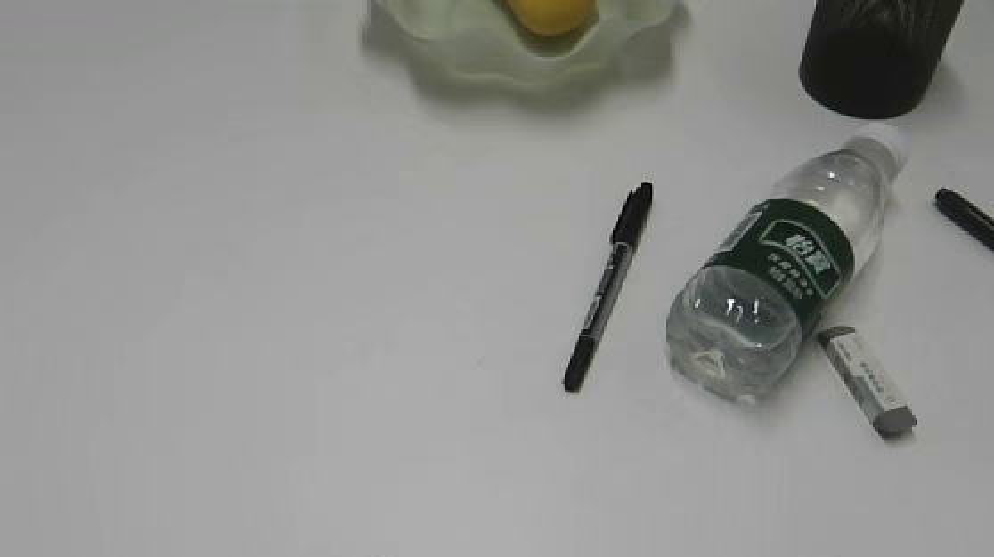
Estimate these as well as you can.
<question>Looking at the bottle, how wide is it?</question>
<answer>56mm</answer>
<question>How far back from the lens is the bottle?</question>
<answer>379mm</answer>
